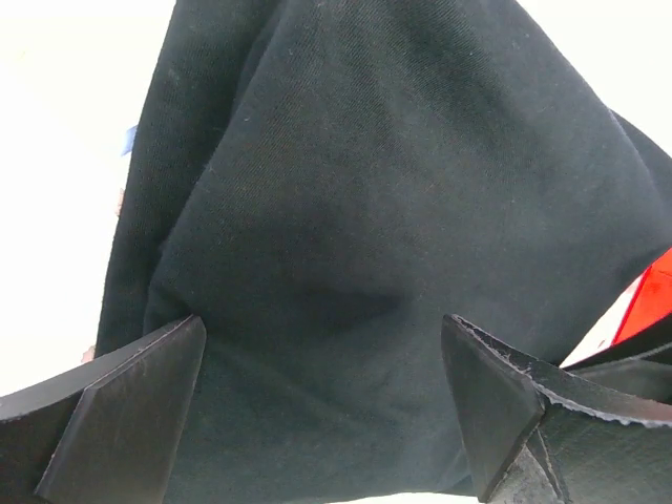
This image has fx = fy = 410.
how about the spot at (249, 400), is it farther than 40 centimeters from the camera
No.
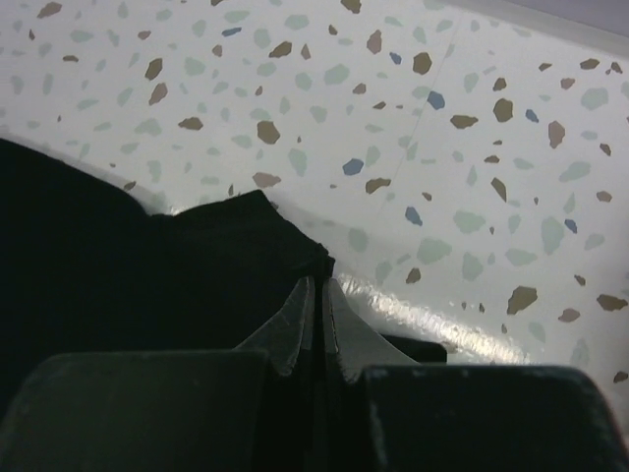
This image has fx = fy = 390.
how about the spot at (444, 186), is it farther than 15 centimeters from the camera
Yes.
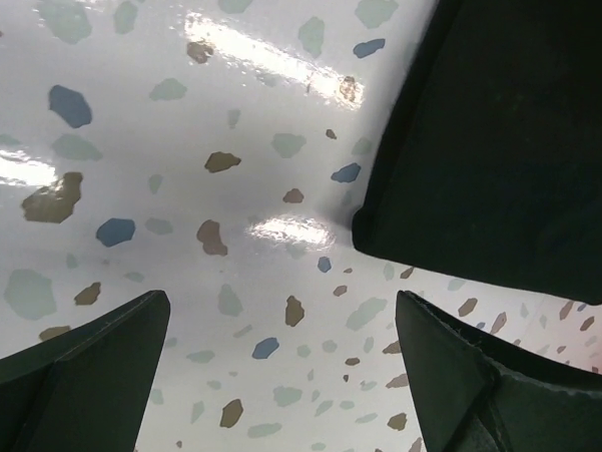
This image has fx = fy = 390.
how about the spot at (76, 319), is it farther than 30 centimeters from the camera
No.
